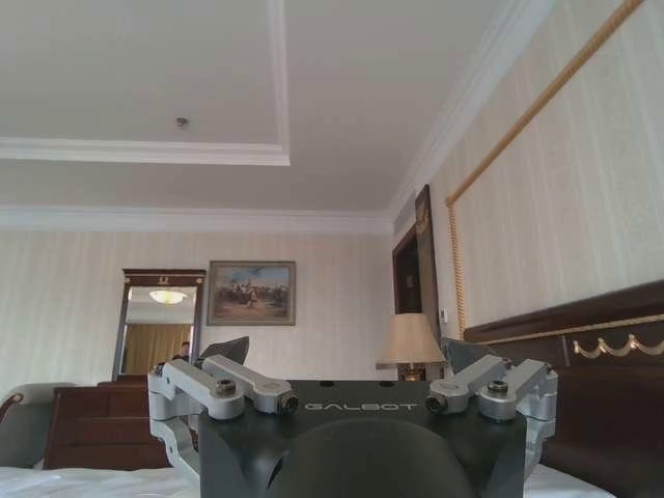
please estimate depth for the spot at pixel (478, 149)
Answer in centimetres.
Roughly 204.7 centimetres.
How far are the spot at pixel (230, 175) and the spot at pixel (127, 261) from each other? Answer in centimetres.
Straight line: 136.1 centimetres.
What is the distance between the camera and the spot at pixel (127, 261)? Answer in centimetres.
It's 369.3 centimetres away.
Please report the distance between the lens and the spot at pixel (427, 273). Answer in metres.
2.766 metres or so.
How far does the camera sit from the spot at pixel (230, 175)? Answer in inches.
Around 126.2 inches.
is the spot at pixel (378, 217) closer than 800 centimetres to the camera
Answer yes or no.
Yes
